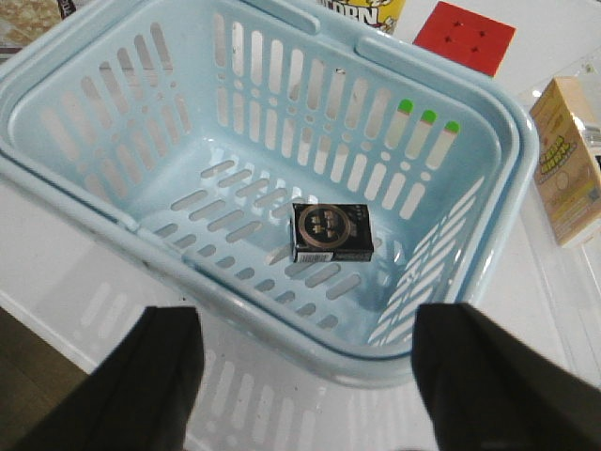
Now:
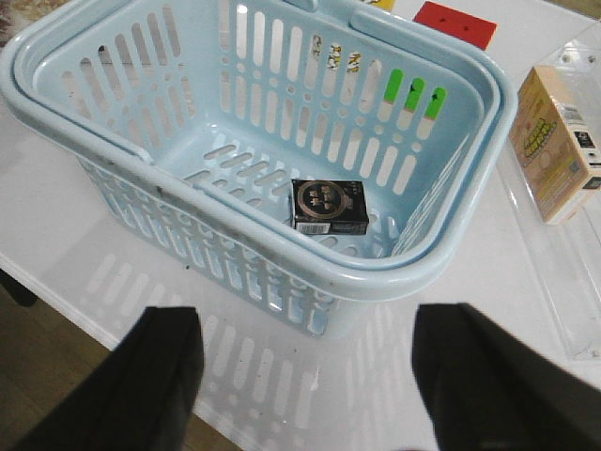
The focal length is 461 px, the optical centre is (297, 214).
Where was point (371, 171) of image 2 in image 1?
[377, 194]
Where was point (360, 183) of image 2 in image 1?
[365, 207]
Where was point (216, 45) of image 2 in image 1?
[211, 60]
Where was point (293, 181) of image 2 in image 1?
[294, 205]
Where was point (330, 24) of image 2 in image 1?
[333, 49]
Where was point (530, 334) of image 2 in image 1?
hidden
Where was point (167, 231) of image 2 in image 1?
hidden
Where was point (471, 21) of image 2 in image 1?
[488, 24]
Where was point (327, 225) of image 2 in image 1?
[329, 254]
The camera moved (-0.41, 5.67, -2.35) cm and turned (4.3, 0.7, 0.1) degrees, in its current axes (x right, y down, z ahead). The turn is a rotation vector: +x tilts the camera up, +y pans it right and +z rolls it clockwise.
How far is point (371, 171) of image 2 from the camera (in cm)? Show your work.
Same point in image 1: (377, 194)
Lens distortion: small
Corrected for the turn = (377, 194) rotated by (-4.3, -0.7, -0.1) degrees = (371, 228)
Shift in y = 228 - 171 = 57 px
Pixels from centre = 228 - 214 = 14 px
Depth = (focal length · move down - pixels from centre · move ahead) / shift = (461 · 5.67 - 14 · (-2.35)) / 57 = (2613.87 - (-32.9)) / 57 = 2646.77 / 57 = 46.4 cm
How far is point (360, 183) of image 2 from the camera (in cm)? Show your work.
Same point in image 1: (365, 207)
Lens distortion: small
Corrected for the turn = (365, 207) rotated by (-4.3, -0.7, -0.1) degrees = (359, 241)
Shift in y = 241 - 183 = 58 px
Pixels from centre = 241 - 214 = 27 px
Depth = (focal length · move down - pixels from centre · move ahead) / shift = (461 · 5.67 - 27 · (-2.35)) / 58 = (2613.87 - (-63.45)) / 58 = 2677.32 / 58 = 46.2 cm
